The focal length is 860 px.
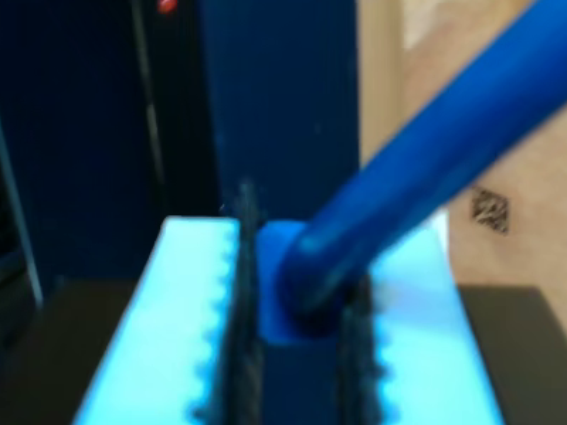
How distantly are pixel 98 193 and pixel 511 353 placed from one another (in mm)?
413

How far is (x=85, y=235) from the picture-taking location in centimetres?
47.4

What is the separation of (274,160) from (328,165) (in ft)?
0.123

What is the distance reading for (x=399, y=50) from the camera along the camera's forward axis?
36.6 centimetres

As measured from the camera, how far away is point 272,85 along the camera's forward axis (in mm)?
471

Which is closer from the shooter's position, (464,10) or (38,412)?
(38,412)

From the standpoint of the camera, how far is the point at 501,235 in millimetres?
369

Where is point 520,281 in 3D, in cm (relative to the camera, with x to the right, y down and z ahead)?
(10.4, 3.0, 37.4)

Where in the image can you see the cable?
[496,111]

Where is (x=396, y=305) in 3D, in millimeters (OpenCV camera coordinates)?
(12, 10, 88)

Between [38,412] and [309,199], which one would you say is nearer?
[38,412]

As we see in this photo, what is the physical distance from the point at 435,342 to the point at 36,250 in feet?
1.215

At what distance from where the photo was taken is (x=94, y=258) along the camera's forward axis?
481 mm

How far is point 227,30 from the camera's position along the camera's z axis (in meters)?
0.471

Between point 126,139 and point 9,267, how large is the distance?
10.6 centimetres

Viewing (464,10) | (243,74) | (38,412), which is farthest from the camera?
(243,74)

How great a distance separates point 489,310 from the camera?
87 millimetres

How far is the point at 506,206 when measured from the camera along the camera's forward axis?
0.359 metres
